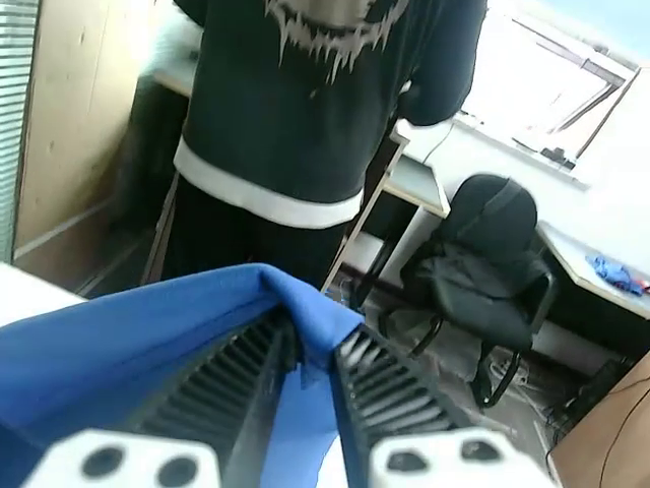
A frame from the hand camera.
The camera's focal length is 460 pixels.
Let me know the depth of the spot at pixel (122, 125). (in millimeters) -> about 1728 millimeters
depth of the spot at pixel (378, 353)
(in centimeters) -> about 10.7 centimeters
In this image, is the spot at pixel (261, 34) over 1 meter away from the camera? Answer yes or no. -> no
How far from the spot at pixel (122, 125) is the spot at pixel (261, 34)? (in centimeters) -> about 123.5 centimeters
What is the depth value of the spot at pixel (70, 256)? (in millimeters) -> about 1608 millimeters
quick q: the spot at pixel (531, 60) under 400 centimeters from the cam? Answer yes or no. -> yes
